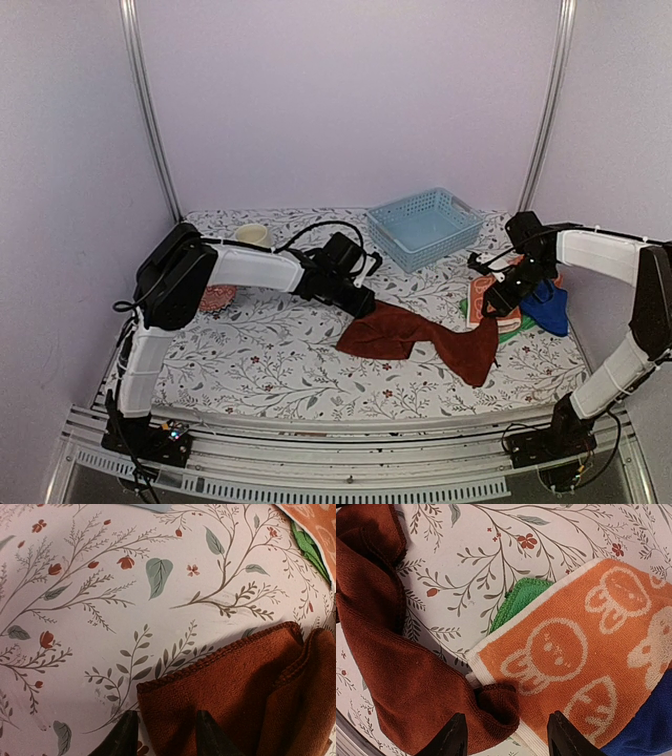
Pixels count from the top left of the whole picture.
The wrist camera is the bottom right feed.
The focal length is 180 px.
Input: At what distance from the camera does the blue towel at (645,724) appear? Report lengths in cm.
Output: About 8.7 centimeters
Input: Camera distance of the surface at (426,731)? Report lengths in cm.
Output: About 13.9 centimeters
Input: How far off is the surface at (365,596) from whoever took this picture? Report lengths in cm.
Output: About 11.1 centimeters
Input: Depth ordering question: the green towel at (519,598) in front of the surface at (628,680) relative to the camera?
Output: No
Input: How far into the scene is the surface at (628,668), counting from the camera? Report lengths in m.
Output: About 0.103 meters
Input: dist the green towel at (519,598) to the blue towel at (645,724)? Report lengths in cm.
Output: About 13.6 centimeters
